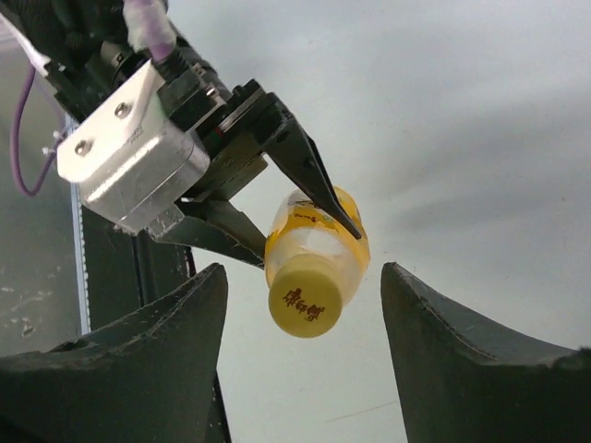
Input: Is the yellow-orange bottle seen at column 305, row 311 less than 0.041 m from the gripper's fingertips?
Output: Yes
